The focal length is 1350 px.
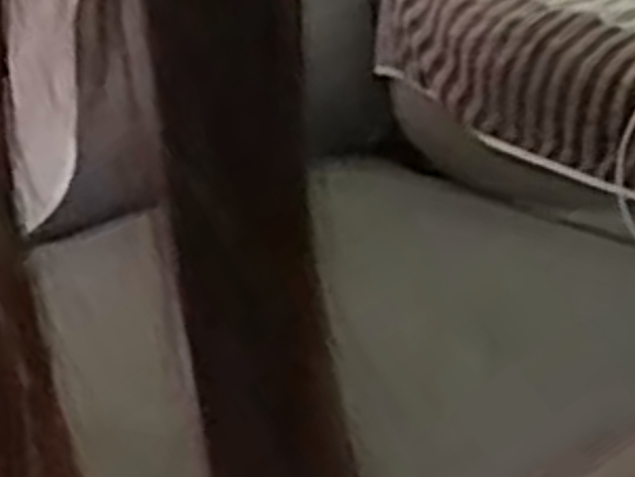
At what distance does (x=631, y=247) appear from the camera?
3.960ft

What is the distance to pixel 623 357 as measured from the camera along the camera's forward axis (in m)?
1.074

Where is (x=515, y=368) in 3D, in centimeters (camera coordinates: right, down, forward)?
(15.8, 10.3, 107.3)

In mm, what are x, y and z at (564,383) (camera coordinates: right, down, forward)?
(195, 114, 1062)

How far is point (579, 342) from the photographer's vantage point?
3.564 feet

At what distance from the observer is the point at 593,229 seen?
48.77 inches

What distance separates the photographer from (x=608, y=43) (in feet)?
4.223

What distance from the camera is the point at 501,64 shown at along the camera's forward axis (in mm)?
1360

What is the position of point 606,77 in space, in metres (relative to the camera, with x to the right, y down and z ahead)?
(0.271, -0.151, 1.250)

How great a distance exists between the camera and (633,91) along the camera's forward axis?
1.207 m

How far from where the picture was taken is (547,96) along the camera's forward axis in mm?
1287

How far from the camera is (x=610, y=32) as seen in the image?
1.285 metres
